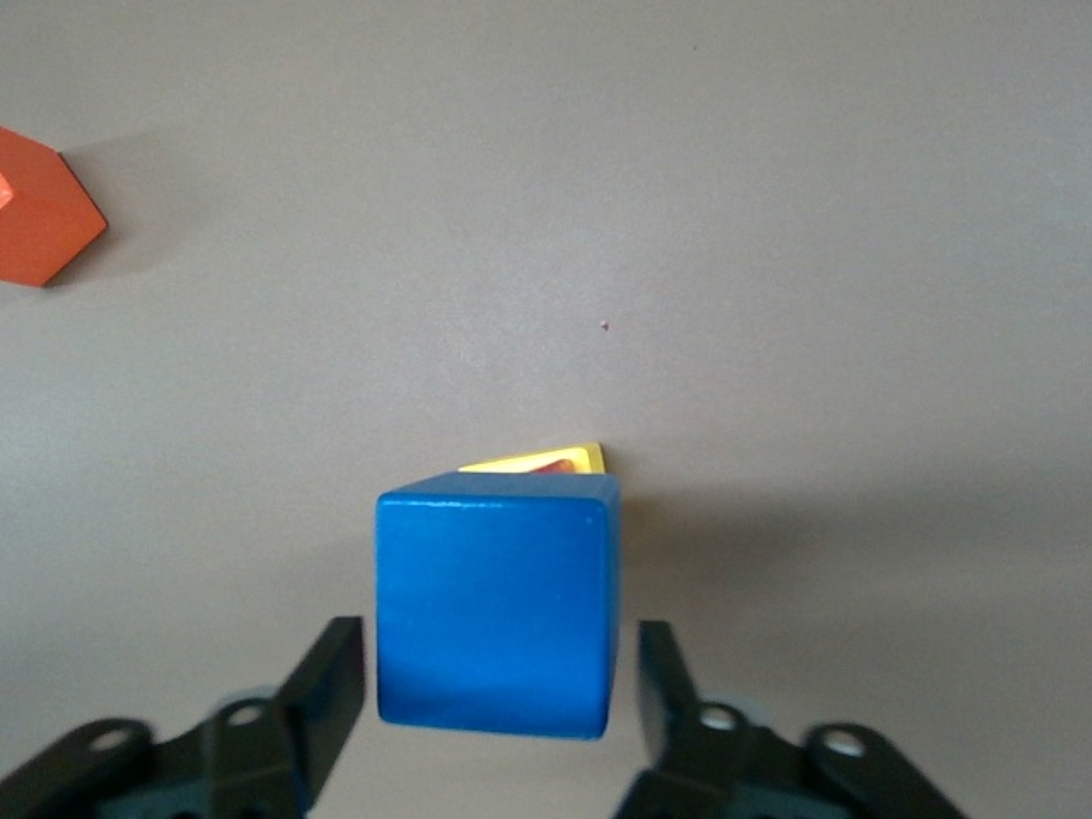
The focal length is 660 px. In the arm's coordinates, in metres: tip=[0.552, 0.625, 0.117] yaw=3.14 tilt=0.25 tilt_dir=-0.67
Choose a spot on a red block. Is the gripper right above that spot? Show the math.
Red block: at (52, 220)
Spot straight below the gripper: (506, 652)
Gap right in the picture ~ -0.228 m
Gap up in the picture ~ 0.153 m
Picture right, in the arm's axes = (cos(yaw), sin(yaw)) = (cos(3.14), sin(3.14)) = (-1.000, 0.002)
Picture up, in the arm's axes = (-sin(yaw), cos(yaw)) = (-0.002, -1.000)
Move = gap right * picture right + gap up * picture up = -0.228 * (-1.000, 0.002) + 0.153 * (-0.002, -1.000) = (0.228, -0.153) m
Target = tip + move = (0.552, 0.625) + (0.228, -0.153) = (0.780, 0.472) m
Distance to move = sqrt(0.228**2 + (-0.153)**2) = 0.275 m
Lined up (within 0.02 m)? 0.275 >= 0.02, so no
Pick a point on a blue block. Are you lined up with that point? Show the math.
Blue block: at (495, 563)
Spot straight below the gripper: (506, 652)
Gap right in the picture ~ 0.007 m
Gap up in the picture ~ 0.029 m
Picture right, in the arm's axes = (cos(yaw), sin(yaw)) = (cos(3.14), sin(3.14)) = (-1.000, 0.002)
Picture up, in the arm's axes = (-sin(yaw), cos(yaw)) = (-0.002, -1.000)
Move = gap right * picture right + gap up * picture up = 0.007 * (-1.000, 0.002) + 0.029 * (-0.002, -1.000) = (-0.007, -0.029) m
Target = tip + move = (0.552, 0.625) + (-0.007, -0.029) = (0.545, 0.596) m
Distance to move = sqrt((-0.007)**2 + (-0.029)**2) = 0.030 m
Lined up (within 0.02 m)? 0.030 >= 0.02, so no
